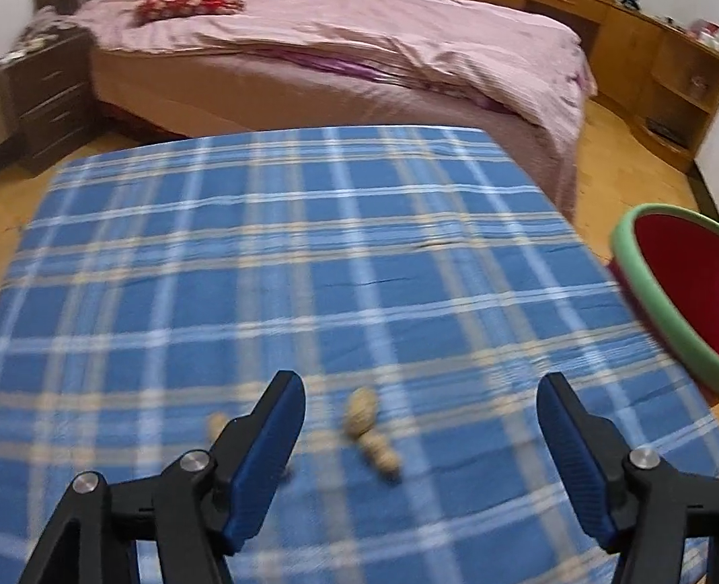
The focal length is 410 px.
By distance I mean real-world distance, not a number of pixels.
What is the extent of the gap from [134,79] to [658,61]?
286.5cm

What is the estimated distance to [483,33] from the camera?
121.7 cm

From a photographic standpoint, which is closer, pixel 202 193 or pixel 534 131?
pixel 202 193

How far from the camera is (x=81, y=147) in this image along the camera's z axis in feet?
4.80

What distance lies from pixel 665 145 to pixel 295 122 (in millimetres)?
2233

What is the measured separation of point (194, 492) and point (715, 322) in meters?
0.58

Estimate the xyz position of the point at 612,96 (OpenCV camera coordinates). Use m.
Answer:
(1.778, -1.413, 2.328)

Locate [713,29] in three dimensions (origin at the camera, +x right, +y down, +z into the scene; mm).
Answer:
(2076, -1603, 1412)

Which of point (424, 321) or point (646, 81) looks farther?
point (646, 81)

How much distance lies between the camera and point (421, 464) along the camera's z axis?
0.708 ft

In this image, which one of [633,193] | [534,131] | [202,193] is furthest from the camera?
[633,193]

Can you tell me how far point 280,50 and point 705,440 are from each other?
1191 mm

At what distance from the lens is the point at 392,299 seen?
0.983ft

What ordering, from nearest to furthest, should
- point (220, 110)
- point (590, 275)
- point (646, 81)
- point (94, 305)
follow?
1. point (94, 305)
2. point (590, 275)
3. point (220, 110)
4. point (646, 81)

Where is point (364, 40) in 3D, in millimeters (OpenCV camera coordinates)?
(-7, -636, 916)

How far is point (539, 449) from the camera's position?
0.723 feet

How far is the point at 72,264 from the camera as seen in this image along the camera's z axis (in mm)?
301

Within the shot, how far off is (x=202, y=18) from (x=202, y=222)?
1.28 meters

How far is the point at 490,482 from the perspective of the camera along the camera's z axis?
208 mm

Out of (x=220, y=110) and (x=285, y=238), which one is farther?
(x=220, y=110)

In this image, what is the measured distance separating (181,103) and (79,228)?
1079mm

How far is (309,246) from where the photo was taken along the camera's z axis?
0.33 m

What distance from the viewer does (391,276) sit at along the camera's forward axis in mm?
315
